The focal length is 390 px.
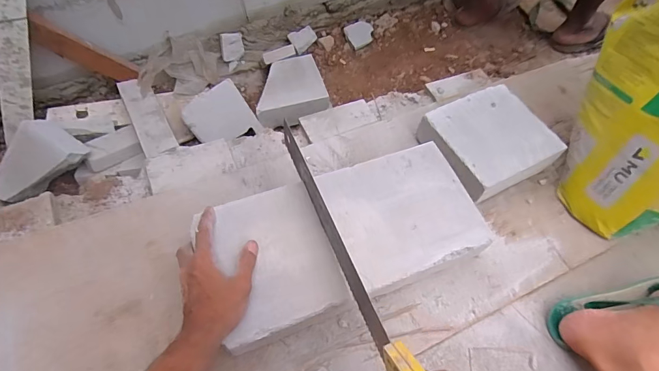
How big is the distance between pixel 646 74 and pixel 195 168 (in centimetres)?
71.9

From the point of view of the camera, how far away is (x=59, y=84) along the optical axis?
37.96 inches

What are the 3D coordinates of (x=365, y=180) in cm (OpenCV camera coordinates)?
(5.6, -0.8, 60.5)

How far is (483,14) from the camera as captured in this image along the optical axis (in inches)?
44.26

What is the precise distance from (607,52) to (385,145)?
38.7cm

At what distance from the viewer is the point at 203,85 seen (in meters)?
1.022

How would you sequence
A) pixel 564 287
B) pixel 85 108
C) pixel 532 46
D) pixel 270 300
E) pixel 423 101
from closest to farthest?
pixel 270 300
pixel 564 287
pixel 423 101
pixel 85 108
pixel 532 46

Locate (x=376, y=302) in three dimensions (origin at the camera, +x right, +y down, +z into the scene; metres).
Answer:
(0.072, 0.177, 0.596)

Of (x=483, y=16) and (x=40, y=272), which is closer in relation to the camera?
(x=40, y=272)

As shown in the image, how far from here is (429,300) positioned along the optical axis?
0.600 m

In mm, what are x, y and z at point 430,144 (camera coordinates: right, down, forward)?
(167, -69, 650)

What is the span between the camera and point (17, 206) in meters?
0.605

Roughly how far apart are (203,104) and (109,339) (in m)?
0.550

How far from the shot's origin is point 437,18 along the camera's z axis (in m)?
1.171

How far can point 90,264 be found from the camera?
0.573 metres

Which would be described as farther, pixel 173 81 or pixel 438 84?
pixel 173 81

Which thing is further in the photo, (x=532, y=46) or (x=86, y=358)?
(x=532, y=46)

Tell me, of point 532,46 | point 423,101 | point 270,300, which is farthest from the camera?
point 532,46

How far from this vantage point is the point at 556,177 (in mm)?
724

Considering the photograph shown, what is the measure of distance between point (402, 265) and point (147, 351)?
14.42 inches

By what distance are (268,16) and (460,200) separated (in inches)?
29.71

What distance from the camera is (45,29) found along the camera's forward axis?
31.88 inches

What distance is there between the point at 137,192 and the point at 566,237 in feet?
2.421
